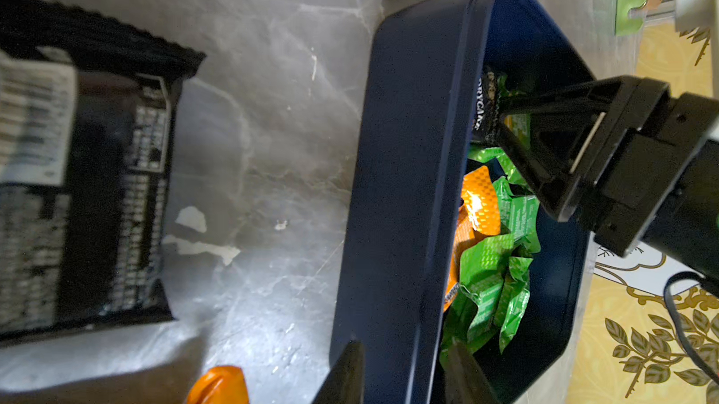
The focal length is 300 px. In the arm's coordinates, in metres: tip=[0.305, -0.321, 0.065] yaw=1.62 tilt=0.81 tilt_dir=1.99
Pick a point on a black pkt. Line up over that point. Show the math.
Black pkt: pixel (484, 108)
Spot straight below the gripper: (311, 290)
Error right in the image ≈ 0.103 m
Error up in the image ≈ 0.078 m
Image right, in the arm's axes = (cos(yaw), sin(yaw)) = (cos(1.62), sin(1.62)) = (-0.049, 0.999)
Image up, in the arm's axes = (-sin(yaw), cos(yaw)) = (-0.999, -0.049)
Move = error right · image right + error up · image up = 0.103 · (-0.049, 0.999) + 0.078 · (-0.999, -0.049) = (-0.083, 0.099) m
New position = tip + move = (0.305, -0.321) + (-0.083, 0.099) = (0.222, -0.222) m
Distance to move = √((-0.083)² + 0.099²) = 0.129 m
Lined up before moving (within 0.02 m)? 0.129 ≥ 0.02, so no
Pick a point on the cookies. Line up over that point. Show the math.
Cookies: pixel (493, 282)
Spot straight below the gripper: (311, 290)
Error right in the image ≈ 0.112 m
Error up in the image ≈ -0.027 m, ignoring height (the point only appears above the landing spot because of the viewpoint)
Image right, in the arm's axes = (cos(yaw), sin(yaw)) = (cos(1.62), sin(1.62)) = (-0.049, 0.999)
Image up, in the arm's axes = (-sin(yaw), cos(yaw)) = (-0.999, -0.049)
Move = error right · image right + error up · image up = 0.112 · (-0.049, 0.999) + (-0.027) · (-0.999, -0.049) = (0.021, 0.113) m
New position = tip + move = (0.305, -0.321) + (0.021, 0.113) = (0.326, -0.208) m
Distance to move = √(0.021² + 0.113²) = 0.115 m
Lined up before moving (within 0.02 m)? 0.115 ≥ 0.02, so no
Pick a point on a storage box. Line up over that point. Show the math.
Storage box: pixel (410, 163)
Spot straight below the gripper: (311, 290)
Error right in the image ≈ 0.026 m
Error up in the image ≈ 0.055 m
Image right, in the arm's axes = (cos(yaw), sin(yaw)) = (cos(1.62), sin(1.62)) = (-0.049, 0.999)
Image up, in the arm's axes = (-sin(yaw), cos(yaw)) = (-0.999, -0.049)
Move = error right · image right + error up · image up = 0.026 · (-0.049, 0.999) + 0.055 · (-0.999, -0.049) = (-0.056, 0.023) m
New position = tip + move = (0.305, -0.321) + (-0.056, 0.023) = (0.249, -0.298) m
Distance to move = √((-0.056)² + 0.023²) = 0.061 m
Lined up before moving (within 0.02 m)? 0.061 ≥ 0.02, so no
